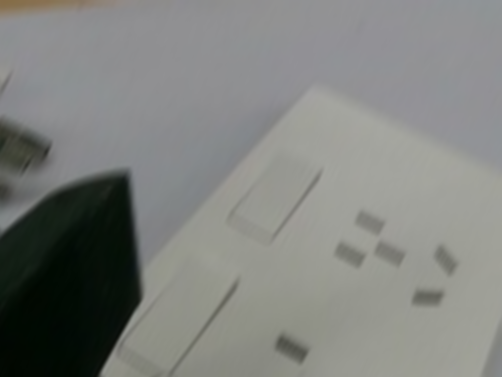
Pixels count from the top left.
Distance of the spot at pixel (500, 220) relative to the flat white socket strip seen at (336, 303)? Roughly 5.9cm
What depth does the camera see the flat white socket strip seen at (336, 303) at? Roughly 15.0cm
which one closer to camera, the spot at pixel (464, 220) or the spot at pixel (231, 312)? The spot at pixel (231, 312)
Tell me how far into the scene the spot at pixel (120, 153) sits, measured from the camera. Roughly 21.1cm
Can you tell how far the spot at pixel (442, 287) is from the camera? Roughly 15.5cm
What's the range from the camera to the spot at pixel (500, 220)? Roughly 17.0cm
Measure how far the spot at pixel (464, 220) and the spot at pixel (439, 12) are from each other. Roughly 15.0cm
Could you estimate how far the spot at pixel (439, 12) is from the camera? Roughly 28.2cm
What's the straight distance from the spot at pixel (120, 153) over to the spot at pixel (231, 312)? Roughly 8.5cm
